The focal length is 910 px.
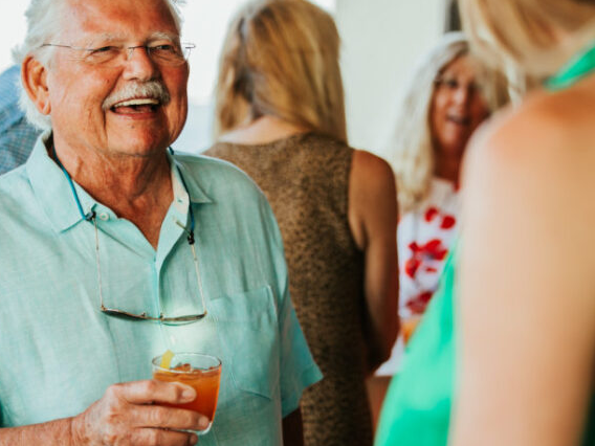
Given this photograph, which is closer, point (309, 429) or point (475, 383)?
point (475, 383)

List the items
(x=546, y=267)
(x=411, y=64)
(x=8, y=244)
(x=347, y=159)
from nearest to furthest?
(x=546, y=267)
(x=8, y=244)
(x=347, y=159)
(x=411, y=64)

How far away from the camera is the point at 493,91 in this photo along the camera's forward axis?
2.84m

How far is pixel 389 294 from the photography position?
88.1 inches

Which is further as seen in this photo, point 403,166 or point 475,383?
point 403,166

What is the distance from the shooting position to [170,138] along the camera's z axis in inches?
59.1

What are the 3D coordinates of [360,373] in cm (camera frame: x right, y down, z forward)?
(16, 37, 224)

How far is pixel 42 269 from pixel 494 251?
0.89 m

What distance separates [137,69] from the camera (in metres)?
1.44

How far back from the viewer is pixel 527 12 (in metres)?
0.69

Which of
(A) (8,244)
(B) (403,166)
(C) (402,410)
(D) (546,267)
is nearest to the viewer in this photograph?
(D) (546,267)

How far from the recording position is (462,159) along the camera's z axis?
283 centimetres

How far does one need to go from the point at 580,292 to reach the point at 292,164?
5.11 feet

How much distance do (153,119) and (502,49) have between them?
32.5 inches

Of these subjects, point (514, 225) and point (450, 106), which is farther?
point (450, 106)

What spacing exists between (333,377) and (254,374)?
0.74 metres

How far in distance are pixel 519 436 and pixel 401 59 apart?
3576 millimetres

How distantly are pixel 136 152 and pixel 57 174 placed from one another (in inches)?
5.0

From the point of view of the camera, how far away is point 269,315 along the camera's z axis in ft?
5.05

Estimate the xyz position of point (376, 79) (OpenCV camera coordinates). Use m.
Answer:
(0.37, -0.67, 4.20)

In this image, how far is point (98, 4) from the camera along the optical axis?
1437mm

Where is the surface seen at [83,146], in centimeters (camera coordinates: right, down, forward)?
(-34, -12, 145)

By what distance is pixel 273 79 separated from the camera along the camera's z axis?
2.18 metres
